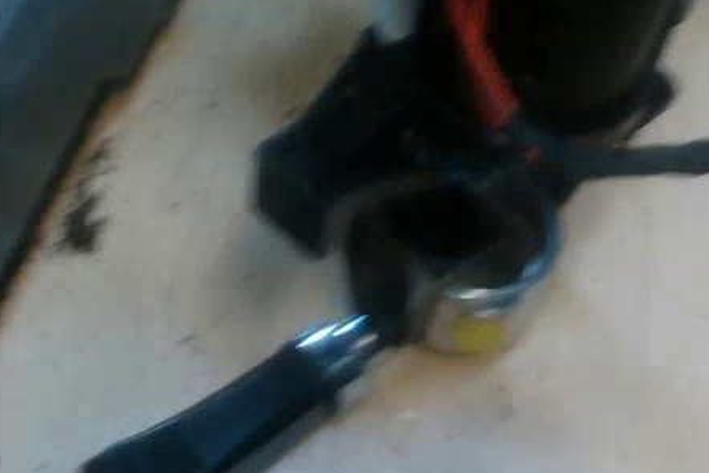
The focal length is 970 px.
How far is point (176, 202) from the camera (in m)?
0.329
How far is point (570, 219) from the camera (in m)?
0.346
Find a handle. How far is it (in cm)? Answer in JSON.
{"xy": [184, 454], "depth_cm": 26.5}
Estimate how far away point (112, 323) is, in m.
0.307
